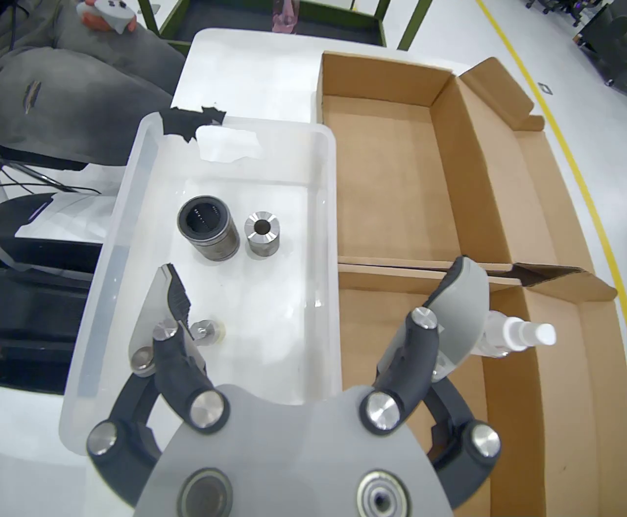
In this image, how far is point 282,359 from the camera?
0.26 m

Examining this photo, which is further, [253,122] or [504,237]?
[504,237]

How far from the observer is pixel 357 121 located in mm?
378

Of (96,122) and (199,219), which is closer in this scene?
(199,219)

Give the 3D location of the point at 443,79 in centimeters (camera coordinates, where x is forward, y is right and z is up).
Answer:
(35.6, 22.1, 27.4)

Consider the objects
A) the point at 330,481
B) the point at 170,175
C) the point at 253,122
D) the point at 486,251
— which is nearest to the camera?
the point at 330,481

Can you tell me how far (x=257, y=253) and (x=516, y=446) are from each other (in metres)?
0.35

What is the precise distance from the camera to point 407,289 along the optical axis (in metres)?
0.28

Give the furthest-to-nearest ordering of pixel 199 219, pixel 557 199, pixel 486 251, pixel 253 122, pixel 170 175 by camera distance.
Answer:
pixel 557 199, pixel 170 175, pixel 486 251, pixel 199 219, pixel 253 122

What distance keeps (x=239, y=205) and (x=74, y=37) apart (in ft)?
1.79

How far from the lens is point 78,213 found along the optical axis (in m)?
0.52

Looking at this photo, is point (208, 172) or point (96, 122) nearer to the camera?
point (208, 172)

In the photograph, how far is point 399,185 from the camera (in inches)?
13.65

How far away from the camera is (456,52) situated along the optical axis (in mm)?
1575

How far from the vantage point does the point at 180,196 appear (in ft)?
1.02

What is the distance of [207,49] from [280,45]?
0.14 meters

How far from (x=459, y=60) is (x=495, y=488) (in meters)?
2.25

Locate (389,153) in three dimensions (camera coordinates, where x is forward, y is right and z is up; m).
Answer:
(0.364, 0.131, 0.151)

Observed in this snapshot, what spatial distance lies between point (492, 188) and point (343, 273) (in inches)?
8.85

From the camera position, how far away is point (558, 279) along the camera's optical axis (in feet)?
0.75

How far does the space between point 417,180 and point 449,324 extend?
0.32 meters

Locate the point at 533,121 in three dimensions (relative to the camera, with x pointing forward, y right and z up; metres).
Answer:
(0.413, 0.442, 0.249)

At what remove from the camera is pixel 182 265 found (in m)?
0.28
